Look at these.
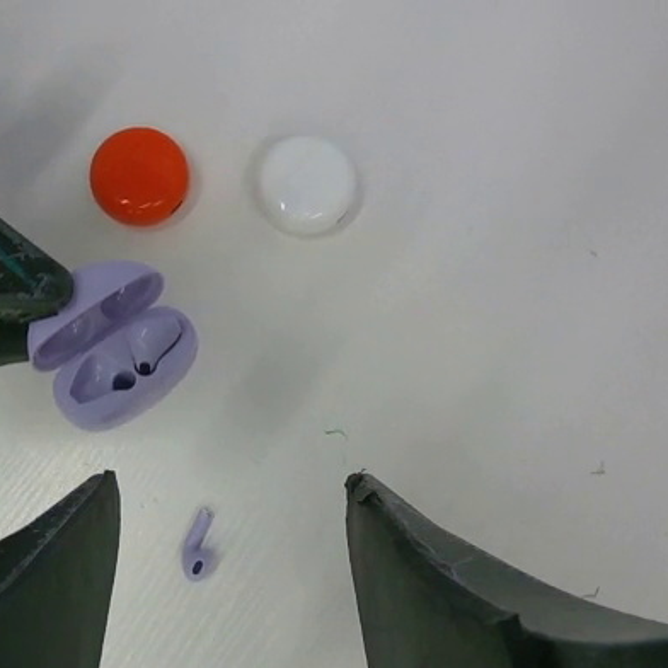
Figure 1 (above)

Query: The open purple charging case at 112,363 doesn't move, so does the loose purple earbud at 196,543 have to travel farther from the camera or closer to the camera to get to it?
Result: Closer.
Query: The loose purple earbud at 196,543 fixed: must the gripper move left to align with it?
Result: Yes.
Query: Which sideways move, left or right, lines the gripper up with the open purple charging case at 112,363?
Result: Left.
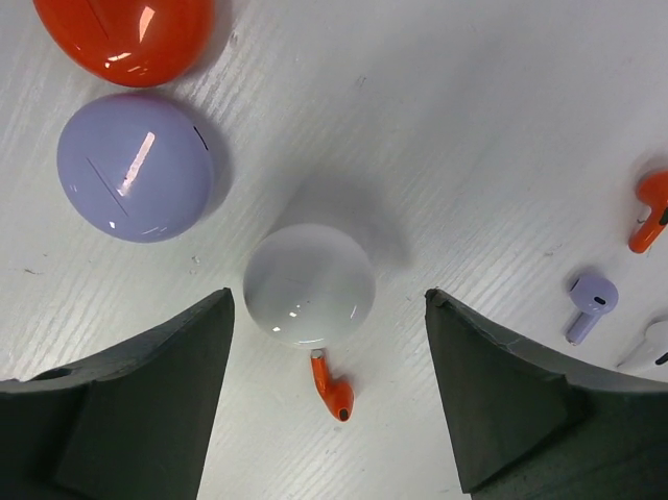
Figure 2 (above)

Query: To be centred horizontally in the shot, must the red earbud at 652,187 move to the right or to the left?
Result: Left.
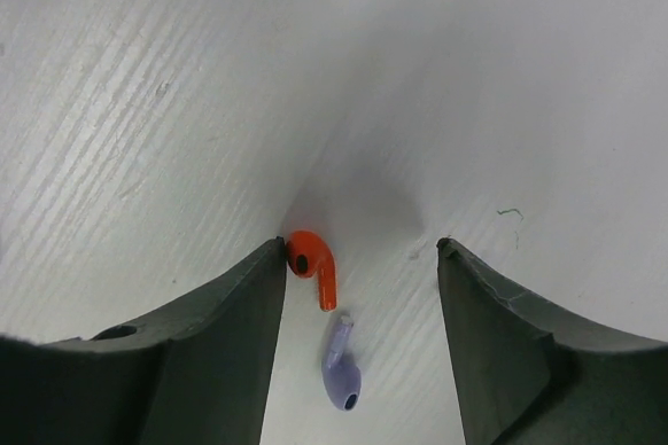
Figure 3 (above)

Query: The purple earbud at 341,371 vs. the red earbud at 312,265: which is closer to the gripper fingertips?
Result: The red earbud.
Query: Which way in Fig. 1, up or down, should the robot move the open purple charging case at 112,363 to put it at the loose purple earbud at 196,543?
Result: Down.
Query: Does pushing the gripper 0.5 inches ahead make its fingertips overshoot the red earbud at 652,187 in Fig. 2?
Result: No.
